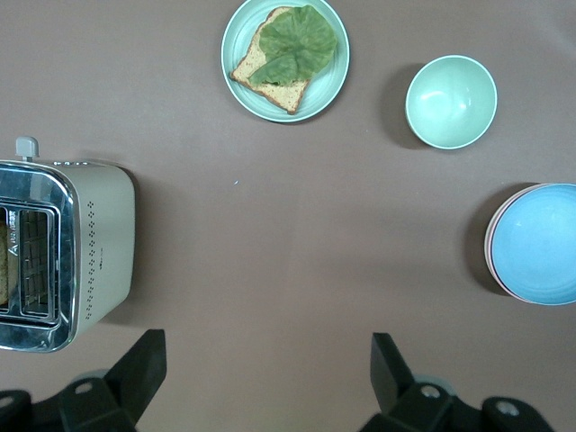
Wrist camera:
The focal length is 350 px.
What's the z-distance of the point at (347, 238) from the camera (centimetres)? 60.4 cm or so.
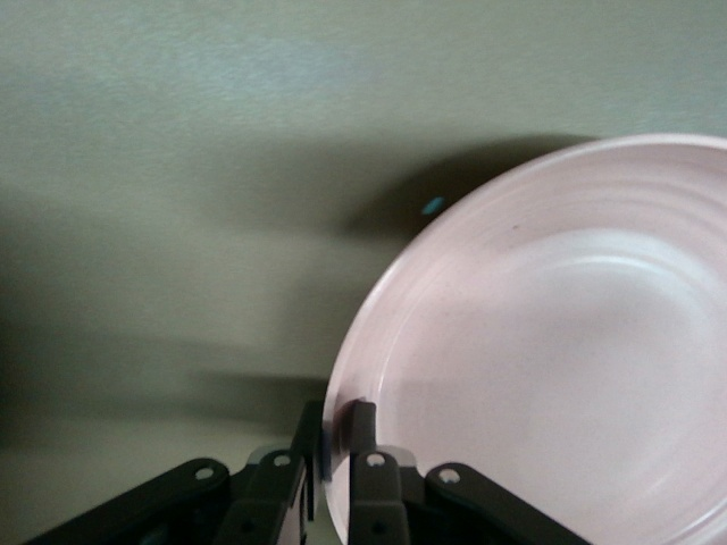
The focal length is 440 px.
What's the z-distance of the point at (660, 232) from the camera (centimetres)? 14.8 cm or so.
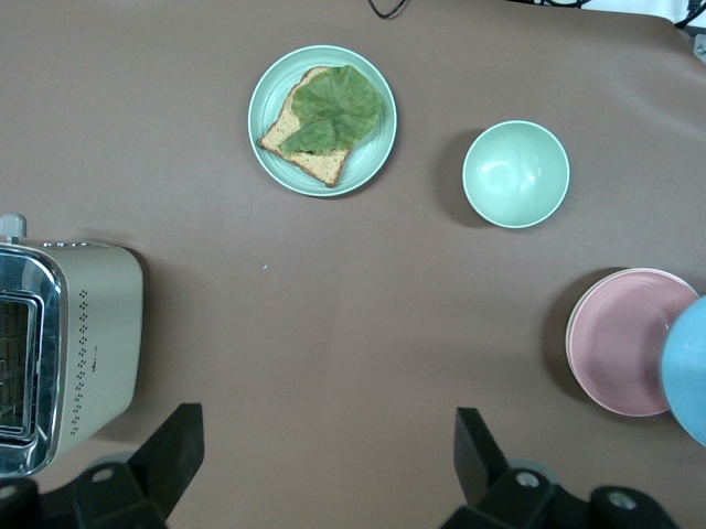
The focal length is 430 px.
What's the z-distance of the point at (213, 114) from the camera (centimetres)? 59.5 cm or so.
